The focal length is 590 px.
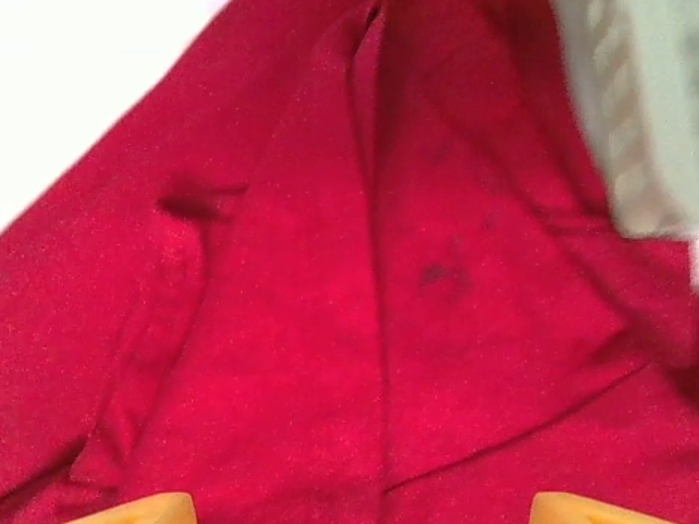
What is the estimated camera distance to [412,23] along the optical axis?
218 millimetres

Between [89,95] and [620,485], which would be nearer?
[620,485]

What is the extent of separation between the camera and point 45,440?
0.703 ft

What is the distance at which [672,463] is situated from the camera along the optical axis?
18.5 cm

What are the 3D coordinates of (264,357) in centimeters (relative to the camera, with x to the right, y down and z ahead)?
(-2.9, 3.3, 20.0)

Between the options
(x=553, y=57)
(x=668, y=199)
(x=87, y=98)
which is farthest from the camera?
(x=87, y=98)

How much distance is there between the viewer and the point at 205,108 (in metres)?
0.224

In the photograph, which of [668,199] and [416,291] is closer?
[668,199]

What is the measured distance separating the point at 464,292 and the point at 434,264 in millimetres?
14

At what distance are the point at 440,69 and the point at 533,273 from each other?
8.0cm

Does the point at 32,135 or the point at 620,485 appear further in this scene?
the point at 32,135

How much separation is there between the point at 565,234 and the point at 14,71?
0.739 ft

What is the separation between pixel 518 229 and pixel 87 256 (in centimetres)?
15.8

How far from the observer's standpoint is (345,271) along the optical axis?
0.664 feet

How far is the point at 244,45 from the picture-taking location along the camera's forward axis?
224 mm

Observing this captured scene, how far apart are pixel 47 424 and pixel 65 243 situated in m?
0.068

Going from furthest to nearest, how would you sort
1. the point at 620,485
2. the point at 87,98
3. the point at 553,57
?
the point at 87,98 → the point at 553,57 → the point at 620,485

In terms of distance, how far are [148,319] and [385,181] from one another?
99 mm

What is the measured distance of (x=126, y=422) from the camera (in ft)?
0.682

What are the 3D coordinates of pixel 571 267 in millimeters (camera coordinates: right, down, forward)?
(73, 2, 194)

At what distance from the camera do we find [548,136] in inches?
8.16

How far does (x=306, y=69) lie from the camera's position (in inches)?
8.54

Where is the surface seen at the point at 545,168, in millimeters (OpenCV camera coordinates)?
(67, -32, 203)
